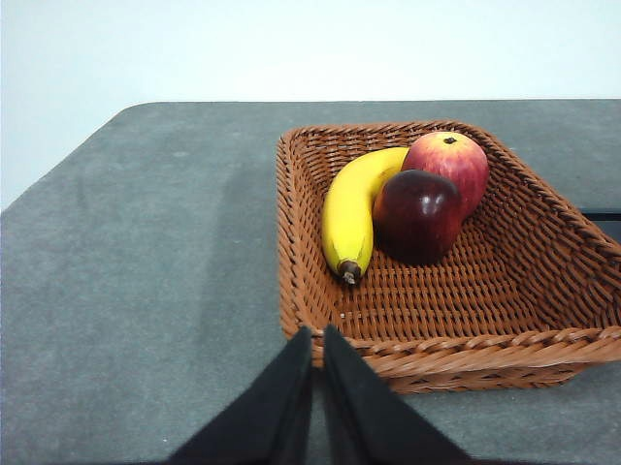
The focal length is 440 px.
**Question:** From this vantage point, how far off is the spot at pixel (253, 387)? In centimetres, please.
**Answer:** Looks like 8.9 cm.

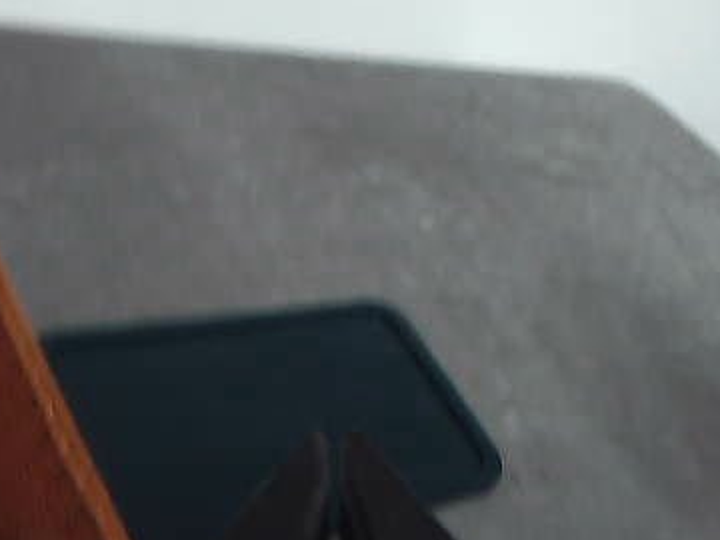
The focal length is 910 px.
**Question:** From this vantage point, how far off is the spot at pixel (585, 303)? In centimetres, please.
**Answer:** Looks like 77.5 cm.

